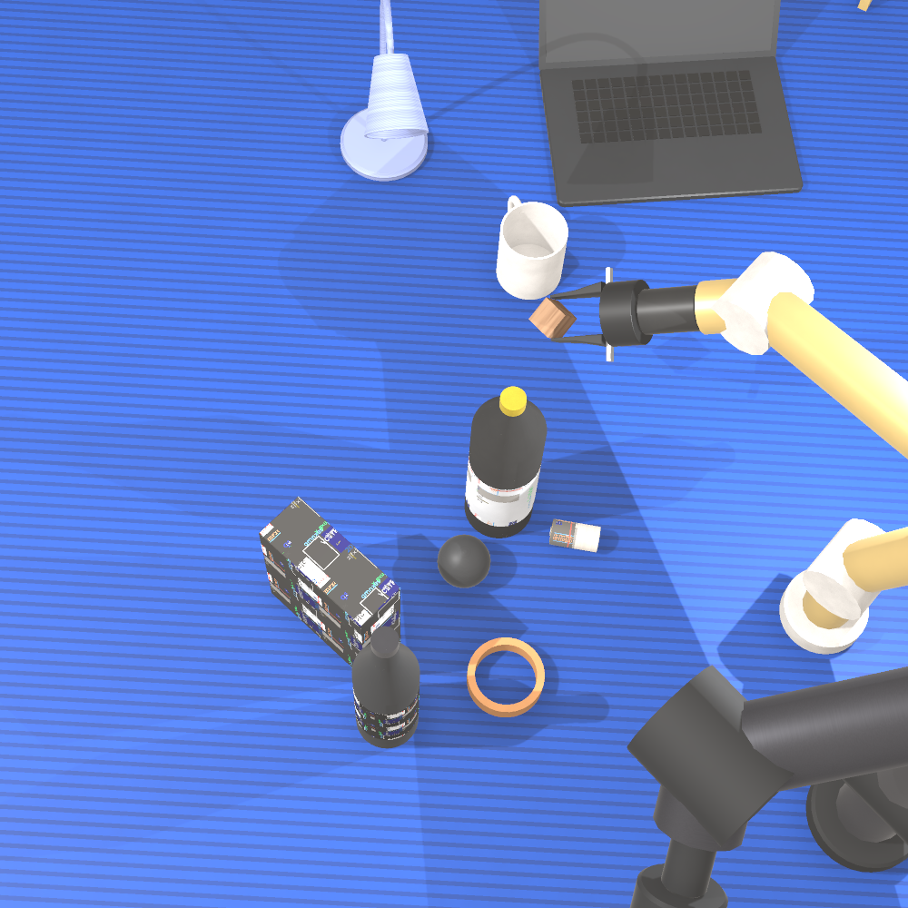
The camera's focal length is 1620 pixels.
(1) What's the distance to the box at (328, 580) from the camera position (feet)? Reply in plain English.
Solution: It's roughly 6.0 feet from the lens.
(2) How far from the bottle at (504, 464) is the box at (328, 580) (feet)? Reply in plain English.
Solution: Close to 0.8 feet.
(3) How much larger is the depth of the mug at (531, 240) than that of the bottle at (504, 464) (feet)? Reply in plain English.
Solution: By about 1.2 feet.
(4) I want to know how far the ball at (464, 561) is from pixel (711, 403). Use feet. Reply in plain English.
Solution: Roughly 1.4 feet.
